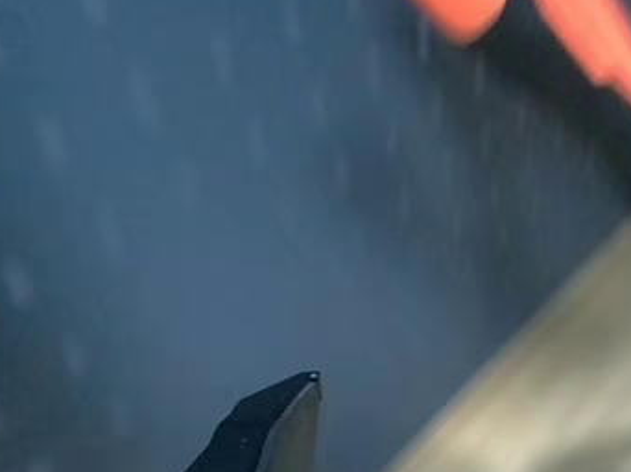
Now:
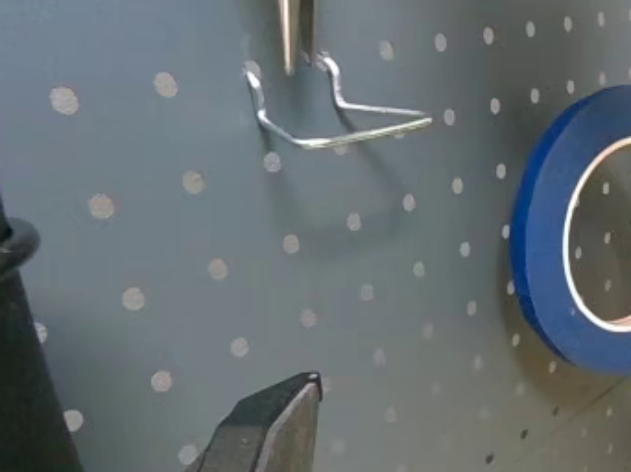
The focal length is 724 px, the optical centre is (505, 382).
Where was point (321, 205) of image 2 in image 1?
out of view
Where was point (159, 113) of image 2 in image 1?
out of view
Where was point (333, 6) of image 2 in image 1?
out of view
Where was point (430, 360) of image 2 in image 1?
out of view
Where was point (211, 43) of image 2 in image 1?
out of view
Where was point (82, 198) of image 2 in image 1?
out of view
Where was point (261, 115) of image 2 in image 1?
out of view
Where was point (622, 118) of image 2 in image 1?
out of view
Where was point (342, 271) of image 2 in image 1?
out of view
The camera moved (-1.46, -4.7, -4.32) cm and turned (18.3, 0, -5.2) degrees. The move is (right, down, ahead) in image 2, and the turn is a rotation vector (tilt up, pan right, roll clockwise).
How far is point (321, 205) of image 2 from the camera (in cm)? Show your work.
In image 1: out of view, so can't triangulate
Estimated depth ≈ 23.1 cm
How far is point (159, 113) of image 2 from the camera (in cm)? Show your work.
In image 1: out of view, so can't triangulate
Estimated depth ≈ 18.5 cm
